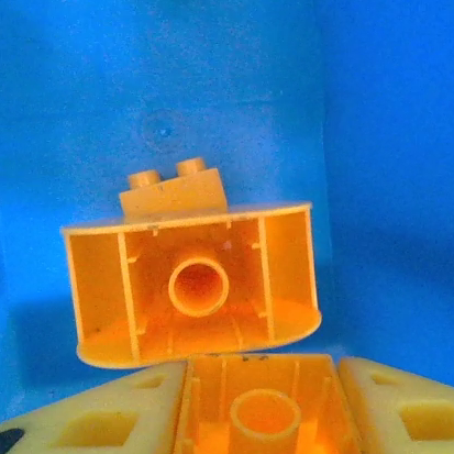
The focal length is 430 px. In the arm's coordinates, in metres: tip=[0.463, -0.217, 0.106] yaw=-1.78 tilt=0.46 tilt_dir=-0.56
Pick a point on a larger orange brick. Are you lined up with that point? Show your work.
Larger orange brick: pixel (192, 283)
Spot straight below the gripper: (264, 384)
Offset right in the image: about -0.015 m
Offset up in the image: about 0.016 m
Image right, in the arm's axes = (cos(yaw), sin(yaw)) = (cos(-1.78), sin(-1.78)) = (-0.208, -0.978)
Image up, in the arm's axes = (-sin(yaw), cos(yaw)) = (0.978, -0.208)
Move = offset right * image right + offset up * image up = -0.015 * (-0.208, -0.978) + 0.016 * (0.978, -0.208) = (0.019, 0.011) m
New position = tip + move = (0.463, -0.217) + (0.019, 0.011) = (0.482, -0.206) m
Distance to move = sqrt(0.019^2 + 0.011^2) = 0.022 m
Lined up (within 0.02 m)? 0.022 >= 0.02, so no
